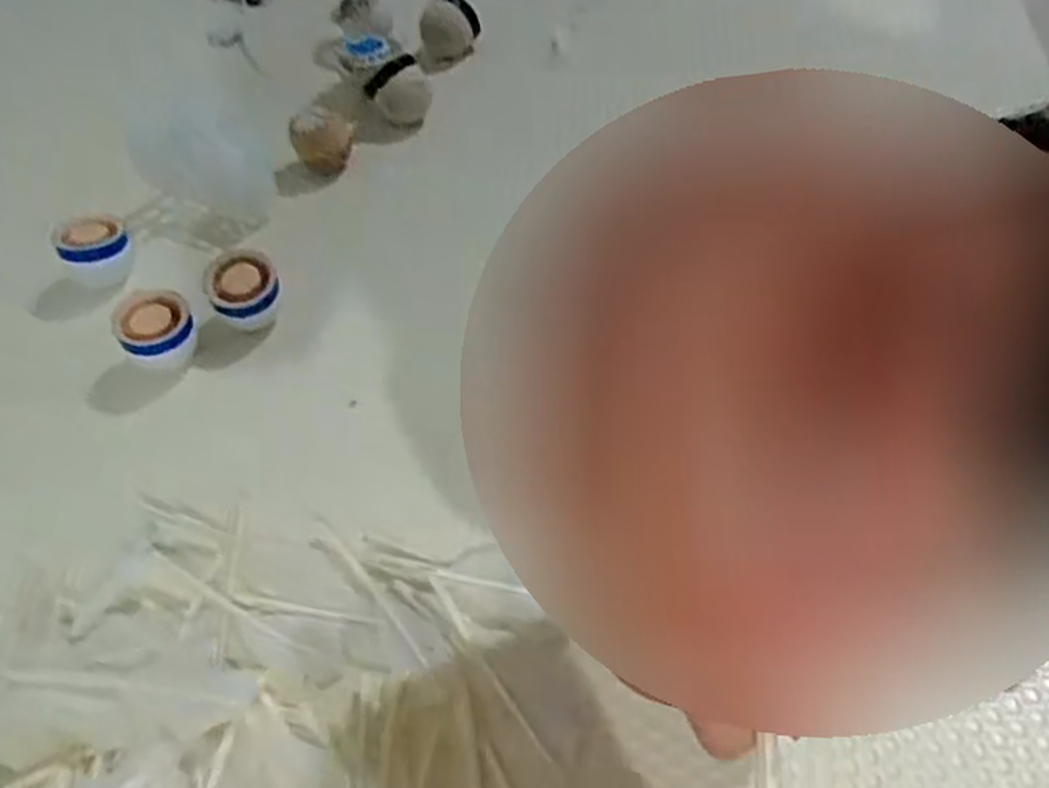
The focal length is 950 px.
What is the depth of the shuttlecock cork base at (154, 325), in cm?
34.7
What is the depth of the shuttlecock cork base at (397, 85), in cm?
42.9
